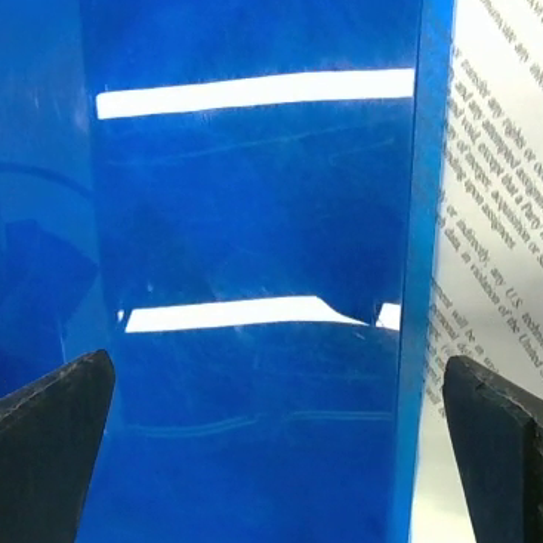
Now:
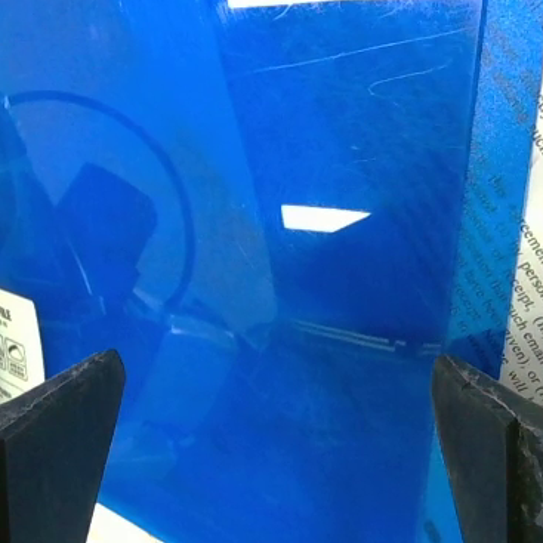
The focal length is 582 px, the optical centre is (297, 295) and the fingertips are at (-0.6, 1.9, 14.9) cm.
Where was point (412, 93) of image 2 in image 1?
[364, 163]
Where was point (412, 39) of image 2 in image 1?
[362, 123]
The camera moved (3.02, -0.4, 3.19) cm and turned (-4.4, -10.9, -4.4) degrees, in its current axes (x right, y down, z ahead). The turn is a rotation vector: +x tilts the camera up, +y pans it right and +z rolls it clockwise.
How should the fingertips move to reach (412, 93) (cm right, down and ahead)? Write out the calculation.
Match in image 1: (364, 163)
Lens distortion: small
With the camera's turn undone = (364, 163) rotated by (4.4, 10.9, 4.4) degrees = (495, 118)
Disparity in x = 495 − 412 = 83 px
Pixels from centre = 495 − 297 = 198 px
Depth = (focal length × move right − pixels from centre × move ahead) / disparity = (582 × 3.02 − 198 × 3.19) / 83 = (1757.64 − 631.62) / 83 = 1126.02 / 83 = 13.6 cm
Right of the camera = (x − centre x) × depth / focal length = (412 − 297) × 13.6 / 582 = 2.7 cm
Down from the camera = (y − centre y) × depth / focal length = (93 − 295) × 13.6 / 582 = -4.7 cm
From the fingertips = (right, down, depth) − fingertips = (2.7, -4.7, 13.6) − (-0.6, 1.9, 14.9) = (3.3, -6.6, -1.3) cm
If I closed now, would that point be between the fingertips? no
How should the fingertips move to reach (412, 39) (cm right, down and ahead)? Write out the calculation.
Match in image 1: (362, 123)
Lens distortion: small
With the camera's turn undone = (362, 123) rotated by (4.4, 10.9, 4.4) degrees = (497, 75)
Disparity in x = 497 − 412 = 85 px
Pixels from centre = 497 − 297 = 200 px
Depth = (focal length × move right − pixels from centre × move ahead) / disparity = (582 × 3.02 − 200 × 3.19) / 85 = (1757.64 − 638) / 85 = 1119.64 / 85 = 13.2 cm
Right of the camera = (x − centre x) × depth / focal length = (412 − 297) × 13.2 / 582 = 2.6 cm
Down from the camera = (y − centre y) × depth / focal length = (39 − 295) × 13.2 / 582 = -5.8 cm
From the fingertips = (right, down, depth) − fingertips = (2.6, -5.8, 13.2) − (-0.6, 1.9, 14.9) = (3.2, -7.7, -1.7) cm
If I closed now, would that point be between the fingertips? no
